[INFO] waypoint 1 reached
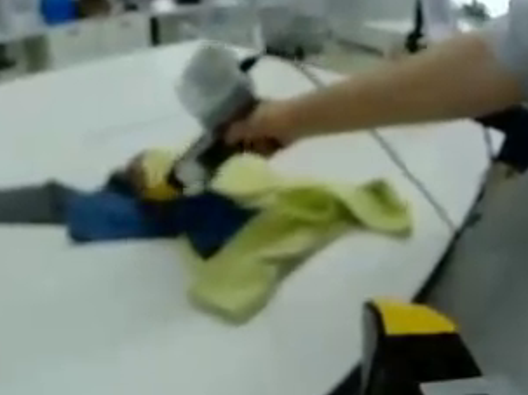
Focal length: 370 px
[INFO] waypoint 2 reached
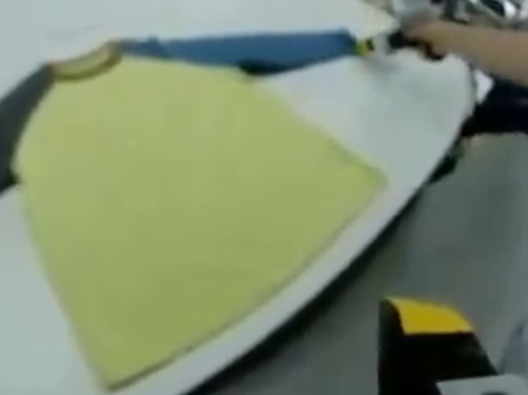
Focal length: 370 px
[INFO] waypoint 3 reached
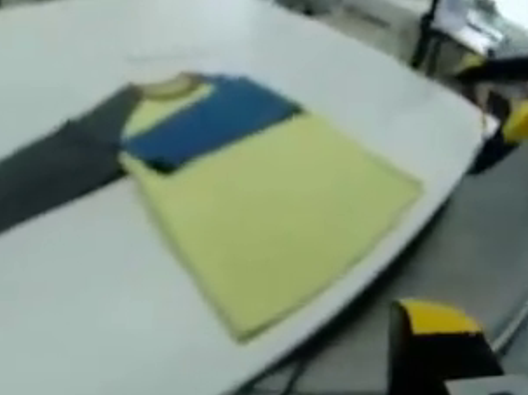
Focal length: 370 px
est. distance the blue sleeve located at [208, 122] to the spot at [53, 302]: 35 cm.
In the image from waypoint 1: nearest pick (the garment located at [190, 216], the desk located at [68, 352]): The desk.
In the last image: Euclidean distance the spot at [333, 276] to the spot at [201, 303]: 14 cm.
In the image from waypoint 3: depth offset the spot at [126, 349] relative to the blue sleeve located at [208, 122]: -27 cm.
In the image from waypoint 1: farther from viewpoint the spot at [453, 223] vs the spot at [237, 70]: The spot at [453, 223].
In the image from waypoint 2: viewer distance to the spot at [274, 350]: 31 cm.
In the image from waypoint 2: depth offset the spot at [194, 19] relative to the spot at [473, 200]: 17 cm.
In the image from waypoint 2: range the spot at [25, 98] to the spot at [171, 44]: 25 cm.
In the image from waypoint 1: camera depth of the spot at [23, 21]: 189 cm.
